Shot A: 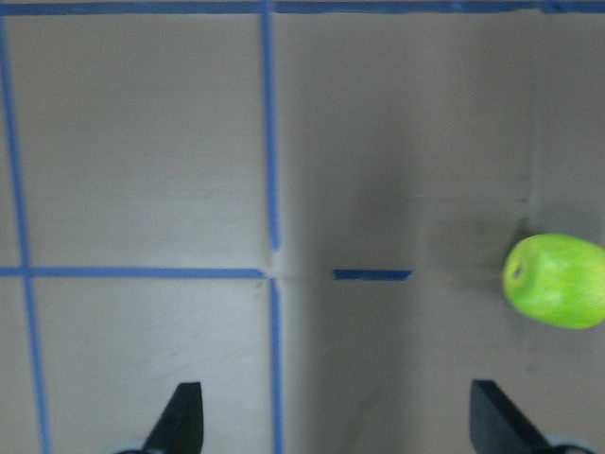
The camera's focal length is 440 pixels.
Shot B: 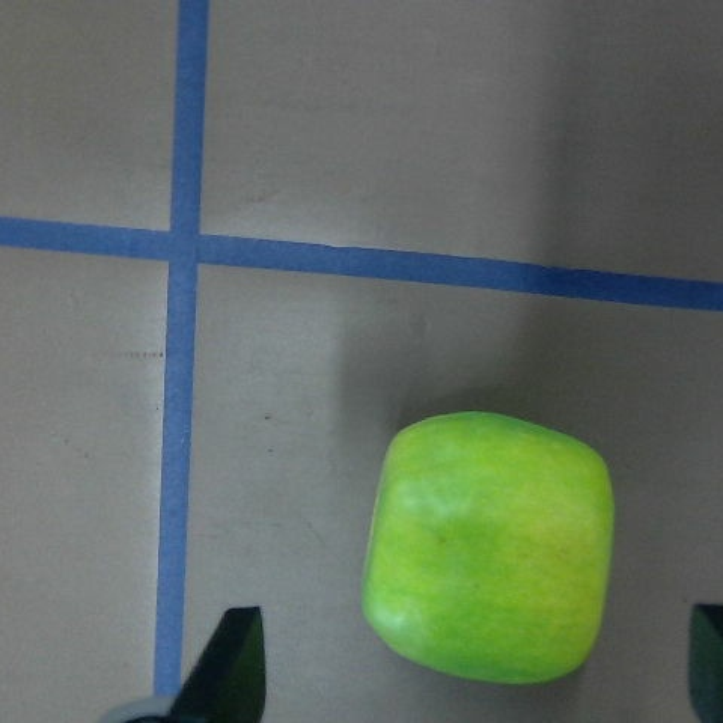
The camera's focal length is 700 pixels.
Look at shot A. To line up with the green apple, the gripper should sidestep right.
